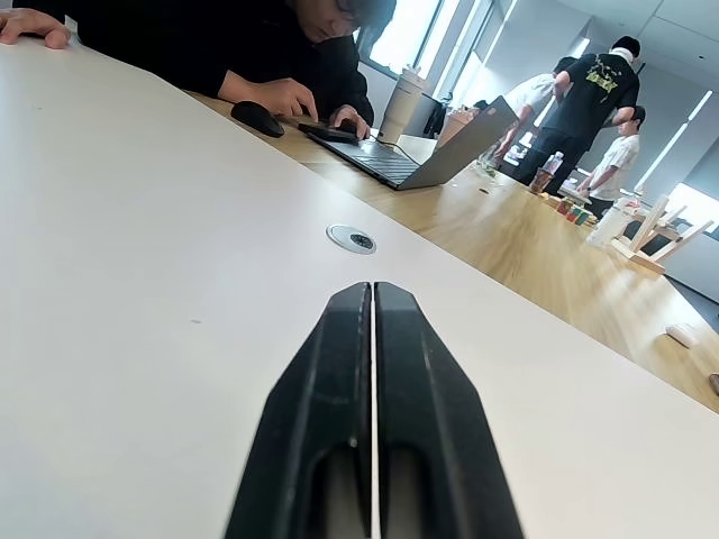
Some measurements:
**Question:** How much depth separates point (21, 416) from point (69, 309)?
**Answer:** ~4.9 cm

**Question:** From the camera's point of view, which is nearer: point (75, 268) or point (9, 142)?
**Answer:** point (75, 268)

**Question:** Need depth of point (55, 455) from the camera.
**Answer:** ~13.2 cm

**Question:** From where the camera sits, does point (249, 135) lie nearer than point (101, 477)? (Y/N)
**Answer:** N

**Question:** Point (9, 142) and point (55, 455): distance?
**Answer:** ~31.1 cm

